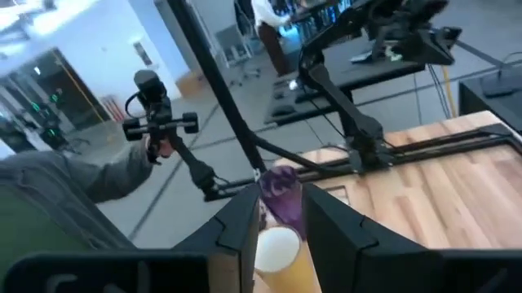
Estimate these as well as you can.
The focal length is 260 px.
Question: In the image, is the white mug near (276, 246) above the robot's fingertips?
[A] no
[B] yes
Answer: A

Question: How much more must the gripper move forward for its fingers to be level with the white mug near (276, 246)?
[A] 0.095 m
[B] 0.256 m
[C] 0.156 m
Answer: B

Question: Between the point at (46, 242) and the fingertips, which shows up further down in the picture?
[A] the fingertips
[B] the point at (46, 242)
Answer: B

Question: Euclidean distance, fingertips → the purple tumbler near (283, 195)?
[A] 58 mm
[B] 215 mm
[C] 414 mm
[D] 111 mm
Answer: C

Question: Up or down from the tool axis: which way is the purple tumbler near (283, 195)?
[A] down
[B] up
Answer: A

